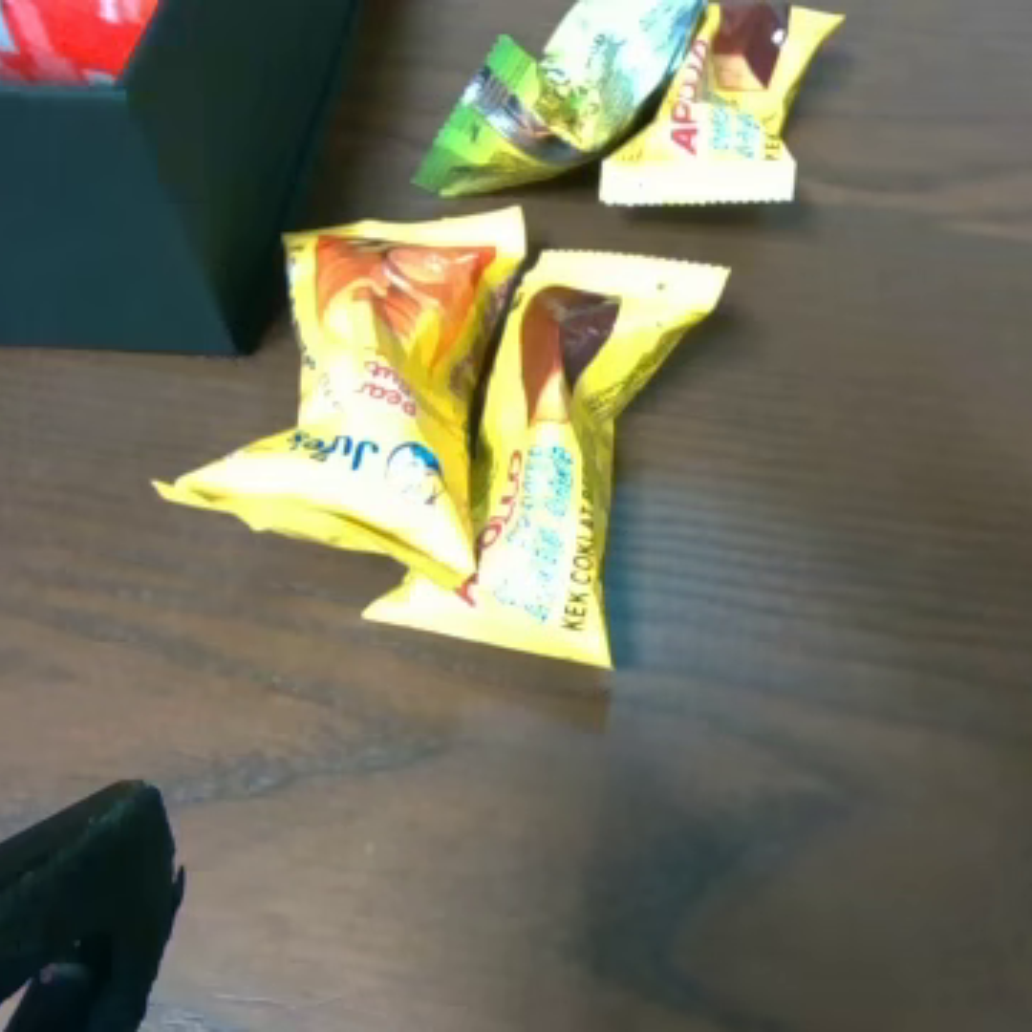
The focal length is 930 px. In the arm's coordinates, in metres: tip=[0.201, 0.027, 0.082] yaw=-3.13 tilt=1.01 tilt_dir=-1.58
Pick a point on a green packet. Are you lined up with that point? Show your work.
Green packet: at (543, 113)
Going straight down, the gripper lands at: (595, 975)
Offset right in the picture: about -0.019 m
Offset up in the picture: about 0.211 m
Picture right, in the arm's axes = (cos(yaw), sin(yaw)) = (cos(-3.13), sin(-3.13)) = (-1.000, -0.012)
Picture up, in the arm's axes = (-sin(yaw), cos(yaw)) = (0.012, -1.000)
Move = offset right * picture right + offset up * picture up = -0.019 * (-1.000, -0.012) + 0.211 * (0.012, -1.000) = (0.022, -0.211) m
New position = tip + move = (0.201, 0.027) + (0.022, -0.211) = (0.223, -0.184) m
Length of the move = sqrt(0.022^2 + (-0.211)^2) = 0.212 m
Lined up (within 0.02 m)? 0.212 >= 0.02, so no
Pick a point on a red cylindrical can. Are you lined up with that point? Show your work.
Red cylindrical can: at (15, 41)
Going straight down, the gripper lands at: (595, 975)
Offset right in the picture: about -0.132 m
Offset up in the picture: about 0.176 m
Picture right, in the arm's axes = (cos(yaw), sin(yaw)) = (cos(-3.13), sin(-3.13)) = (-1.000, -0.012)
Picture up, in the arm's axes = (-sin(yaw), cos(yaw)) = (0.012, -1.000)
Move = offset right * picture right + offset up * picture up = -0.132 * (-1.000, -0.012) + 0.176 * (0.012, -1.000) = (0.134, -0.174) m
New position = tip + move = (0.201, 0.027) + (0.134, -0.174) = (0.335, -0.147) m
Length of the move = sqrt(0.134^2 + (-0.174)^2) = 0.220 m
Lined up (within 0.02 m)? 0.220 >= 0.02, so no
